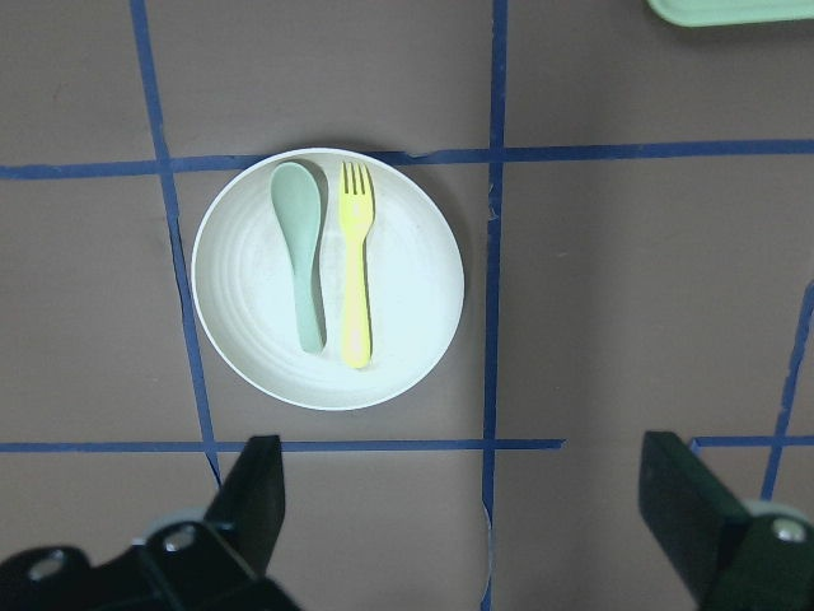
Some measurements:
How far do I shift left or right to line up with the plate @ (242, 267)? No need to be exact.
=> left by 15 cm
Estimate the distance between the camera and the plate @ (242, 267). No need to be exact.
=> ~45 cm
